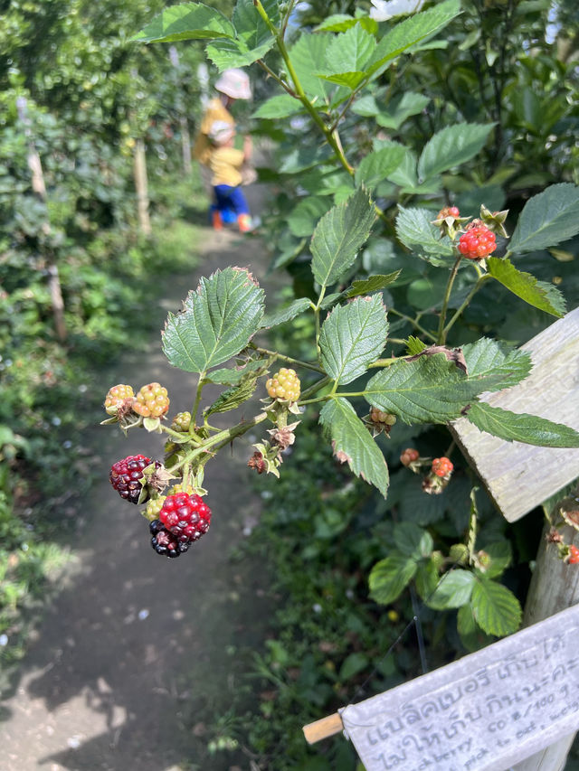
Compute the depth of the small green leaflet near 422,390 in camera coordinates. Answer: Somewhere near 36.4 cm.
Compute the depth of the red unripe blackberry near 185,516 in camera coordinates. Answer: Somewhere near 34.1 cm.
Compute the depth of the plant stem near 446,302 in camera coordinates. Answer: Somewhere near 41.0 cm.
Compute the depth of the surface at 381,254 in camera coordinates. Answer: Somewhere near 56.7 cm.
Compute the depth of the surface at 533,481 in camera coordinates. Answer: Somewhere near 41.1 cm.
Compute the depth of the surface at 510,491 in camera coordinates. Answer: Somewhere near 40.8 cm.
